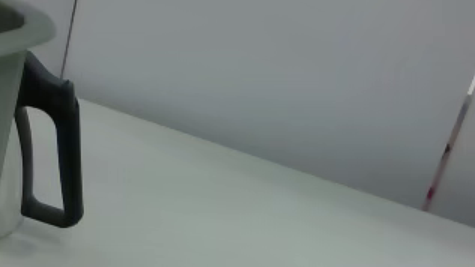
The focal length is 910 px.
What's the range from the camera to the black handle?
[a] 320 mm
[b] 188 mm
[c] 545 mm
c
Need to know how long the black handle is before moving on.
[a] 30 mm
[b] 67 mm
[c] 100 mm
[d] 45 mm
c
